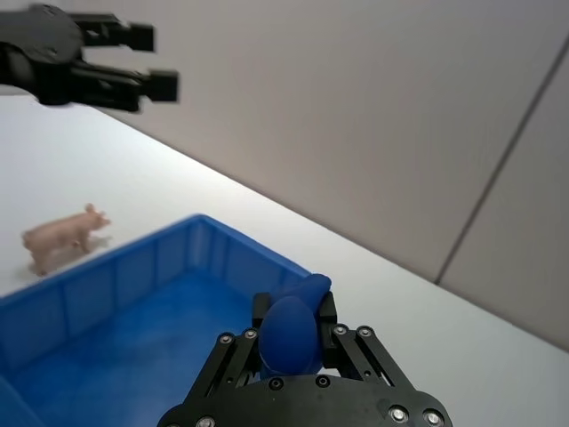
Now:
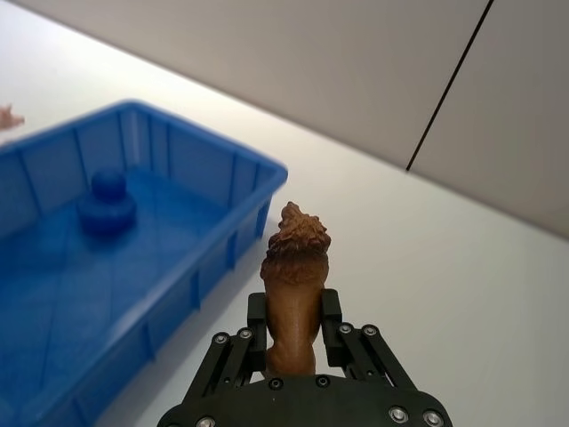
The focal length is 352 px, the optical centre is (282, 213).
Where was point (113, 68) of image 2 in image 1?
[178, 173]
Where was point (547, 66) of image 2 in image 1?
[562, 204]
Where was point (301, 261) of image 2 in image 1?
hidden
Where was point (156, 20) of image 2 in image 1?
[218, 136]
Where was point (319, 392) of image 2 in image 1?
on the gripper
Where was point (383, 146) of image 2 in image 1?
[413, 258]
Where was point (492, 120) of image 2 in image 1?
[515, 245]
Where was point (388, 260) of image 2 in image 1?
[418, 376]
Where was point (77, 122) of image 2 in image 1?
[158, 234]
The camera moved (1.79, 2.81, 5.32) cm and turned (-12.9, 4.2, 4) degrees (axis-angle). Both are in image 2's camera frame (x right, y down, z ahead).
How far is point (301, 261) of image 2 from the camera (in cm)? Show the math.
In image 1: hidden, so can't triangulate
Estimated depth: about 16.1 cm
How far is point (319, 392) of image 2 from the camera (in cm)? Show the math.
In image 1: it moves with the camera, so can't triangulate
Estimated depth: about 10.8 cm
